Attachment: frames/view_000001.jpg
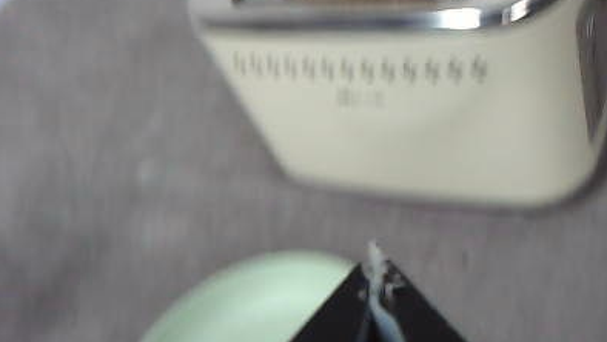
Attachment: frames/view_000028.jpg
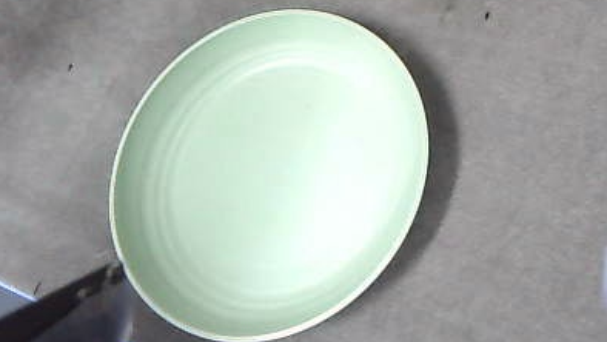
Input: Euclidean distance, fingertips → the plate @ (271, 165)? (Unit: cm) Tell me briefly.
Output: Roughly 28.9 centimetres.
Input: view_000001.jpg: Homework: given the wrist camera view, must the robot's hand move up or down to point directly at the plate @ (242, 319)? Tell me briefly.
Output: I'd say down.
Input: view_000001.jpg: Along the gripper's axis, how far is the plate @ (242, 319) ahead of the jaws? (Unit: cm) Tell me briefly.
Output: Around 28.6 centimetres forward.
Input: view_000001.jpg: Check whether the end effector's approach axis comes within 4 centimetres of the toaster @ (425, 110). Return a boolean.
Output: false
